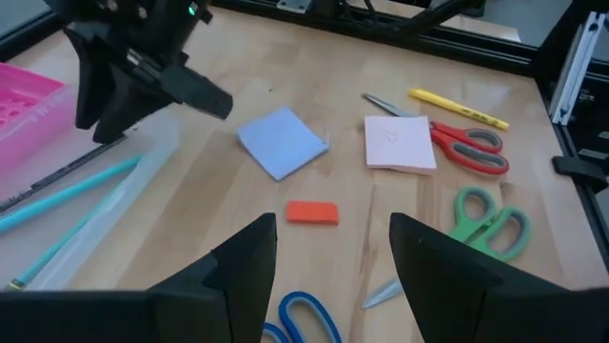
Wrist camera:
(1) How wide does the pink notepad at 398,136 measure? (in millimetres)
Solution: About 75 millimetres
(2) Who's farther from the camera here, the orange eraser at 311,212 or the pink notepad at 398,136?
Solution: The pink notepad
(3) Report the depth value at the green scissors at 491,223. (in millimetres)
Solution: About 304 millimetres
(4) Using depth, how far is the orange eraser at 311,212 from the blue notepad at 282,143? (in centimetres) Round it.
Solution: About 9 centimetres
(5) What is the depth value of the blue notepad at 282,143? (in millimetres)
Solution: About 345 millimetres
